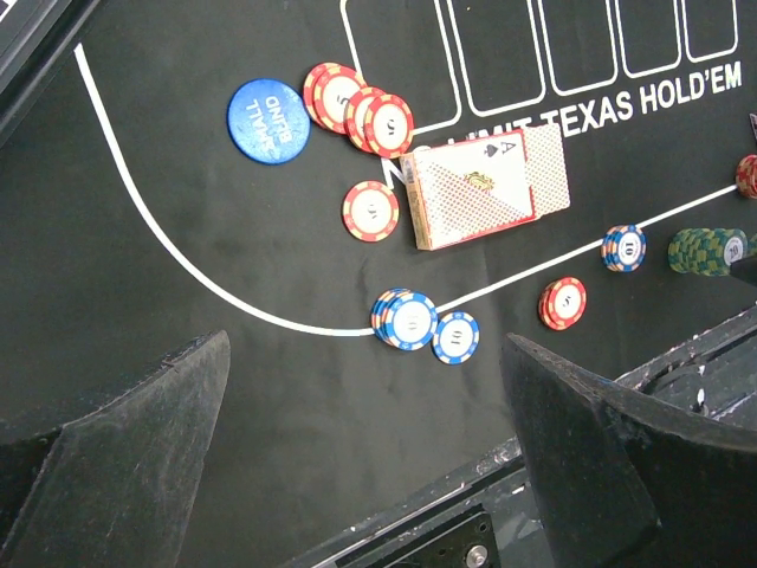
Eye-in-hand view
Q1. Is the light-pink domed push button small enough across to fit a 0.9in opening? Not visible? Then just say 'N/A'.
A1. N/A

